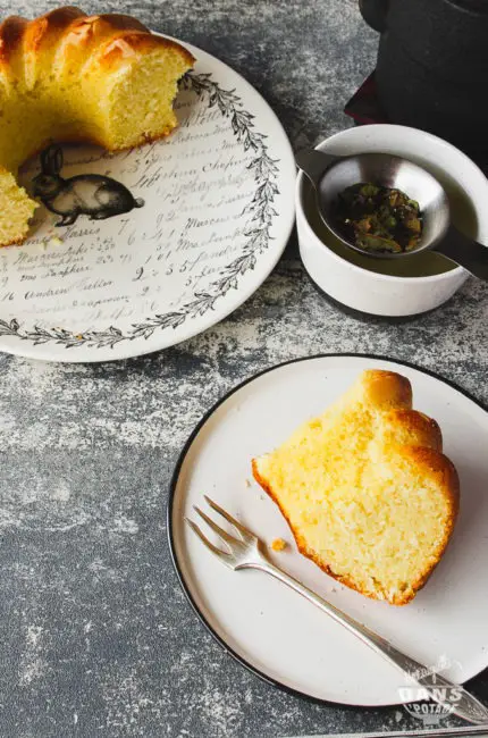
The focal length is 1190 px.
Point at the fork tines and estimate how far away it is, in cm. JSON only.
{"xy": [223, 534], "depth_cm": 56.2}
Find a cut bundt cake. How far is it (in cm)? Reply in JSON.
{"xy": [368, 488], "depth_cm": 54.3}
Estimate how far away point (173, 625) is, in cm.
56.3
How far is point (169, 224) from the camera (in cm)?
67.4
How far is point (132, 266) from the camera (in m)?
0.66
